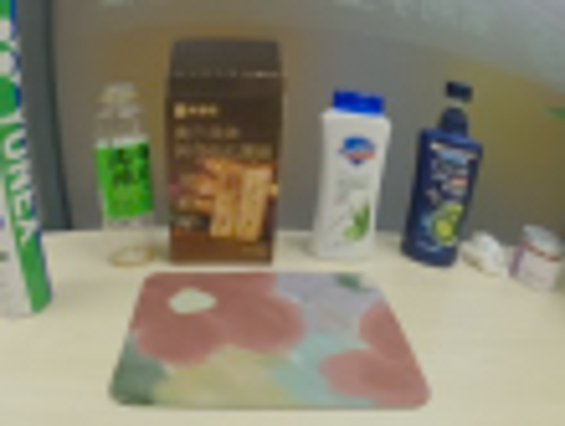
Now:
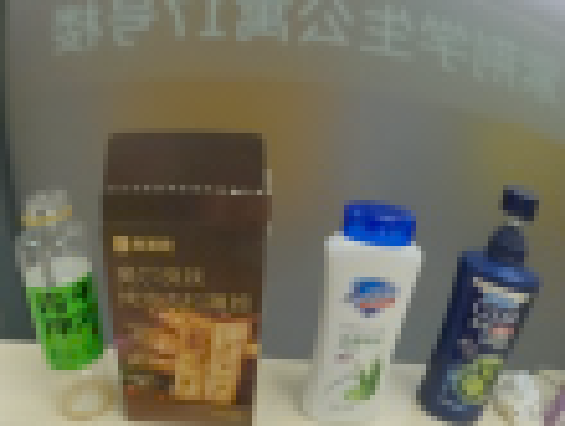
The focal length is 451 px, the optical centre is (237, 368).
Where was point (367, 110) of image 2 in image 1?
[343, 46]
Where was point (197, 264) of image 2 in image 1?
[234, 124]
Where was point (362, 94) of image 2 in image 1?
[338, 35]
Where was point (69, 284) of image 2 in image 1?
[133, 146]
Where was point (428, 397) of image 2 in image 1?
[410, 246]
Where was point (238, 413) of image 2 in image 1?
[262, 249]
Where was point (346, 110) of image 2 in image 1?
[327, 46]
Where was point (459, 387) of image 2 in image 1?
[433, 230]
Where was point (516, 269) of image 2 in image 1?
[462, 136]
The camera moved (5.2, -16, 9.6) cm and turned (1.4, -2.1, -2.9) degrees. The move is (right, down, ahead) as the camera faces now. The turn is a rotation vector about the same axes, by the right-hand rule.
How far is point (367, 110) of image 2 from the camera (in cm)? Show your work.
Match in image 1: (343, 46)
Lens distortion: too large to triangulate
Depth ~ 41.5 cm
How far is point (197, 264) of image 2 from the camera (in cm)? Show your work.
Match in image 1: (234, 124)
Lens distortion: too large to triangulate
Depth ~ 31.2 cm
